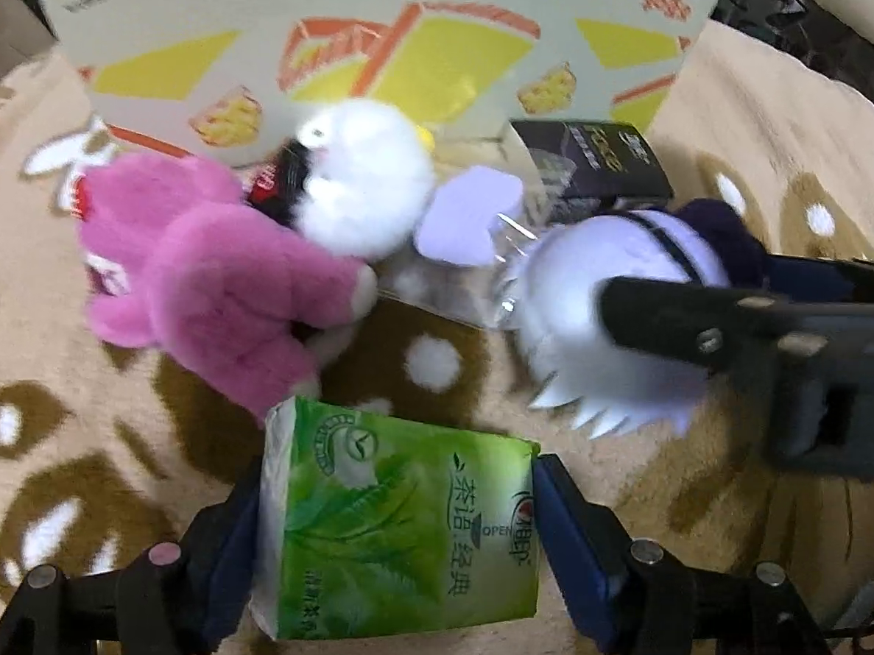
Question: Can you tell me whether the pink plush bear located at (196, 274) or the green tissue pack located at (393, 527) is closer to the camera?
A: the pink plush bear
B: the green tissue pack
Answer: B

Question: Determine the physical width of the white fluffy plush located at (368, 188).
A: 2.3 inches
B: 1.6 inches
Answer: B

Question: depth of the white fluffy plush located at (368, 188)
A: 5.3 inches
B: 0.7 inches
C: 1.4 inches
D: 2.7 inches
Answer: A

